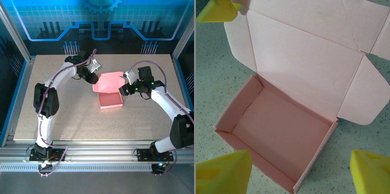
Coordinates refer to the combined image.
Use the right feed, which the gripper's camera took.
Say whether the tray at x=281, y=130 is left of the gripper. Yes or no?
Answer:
Yes.
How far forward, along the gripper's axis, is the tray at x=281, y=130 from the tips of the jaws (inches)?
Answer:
5.6
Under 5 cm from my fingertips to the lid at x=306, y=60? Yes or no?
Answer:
No.
